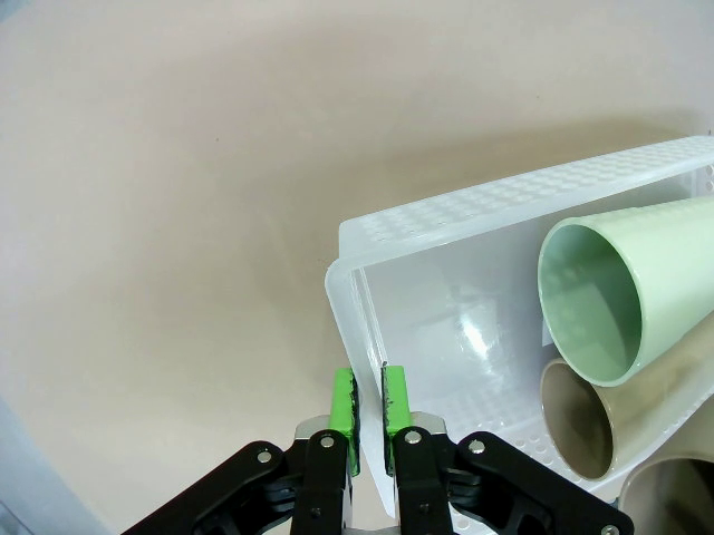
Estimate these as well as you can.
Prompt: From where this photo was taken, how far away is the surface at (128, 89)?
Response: About 19.4cm.

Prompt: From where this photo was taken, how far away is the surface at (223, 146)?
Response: About 21.1cm.

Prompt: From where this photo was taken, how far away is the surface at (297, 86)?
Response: About 19.9cm.

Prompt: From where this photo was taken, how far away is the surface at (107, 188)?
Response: About 21.7cm.

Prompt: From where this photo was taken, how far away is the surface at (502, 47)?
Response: About 19.0cm.

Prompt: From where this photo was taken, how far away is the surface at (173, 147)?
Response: About 20.9cm.

